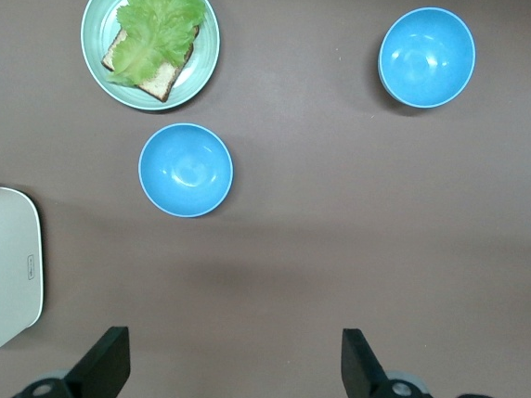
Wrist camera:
Should someone behind the camera, looking the same way, grab the green plate located at (x=101, y=27) with their left or right hand to avoid reaching across their body?
left
Should the camera pan left to bring the blue bowl located at (x=427, y=55) to the centre of the shot?
no
Assuming grippers parked at each side edge of the image and the closer one picks things up, will the left gripper pick up the blue bowl located at (x=427, y=55)?
no
